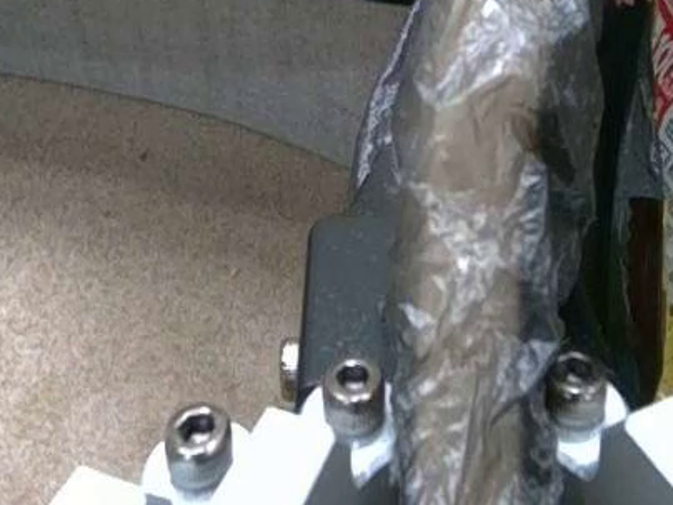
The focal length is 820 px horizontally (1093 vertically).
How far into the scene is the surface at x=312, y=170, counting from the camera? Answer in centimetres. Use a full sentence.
The camera sees the surface at x=312, y=170 at a depth of 59.9 centimetres.

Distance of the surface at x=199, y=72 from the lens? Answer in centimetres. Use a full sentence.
The distance between the lens and the surface at x=199, y=72 is 59.8 centimetres.

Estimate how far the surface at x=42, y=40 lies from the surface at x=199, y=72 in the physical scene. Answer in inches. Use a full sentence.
The direct distance between the surface at x=199, y=72 and the surface at x=42, y=40 works out to 5.0 inches.

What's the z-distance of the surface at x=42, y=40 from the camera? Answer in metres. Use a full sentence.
From the viewpoint of this photo, the surface at x=42, y=40 is 0.617 metres away.

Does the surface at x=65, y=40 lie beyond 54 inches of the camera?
no

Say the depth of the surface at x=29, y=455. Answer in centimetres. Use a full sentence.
The surface at x=29, y=455 has a depth from the camera of 49.9 centimetres.

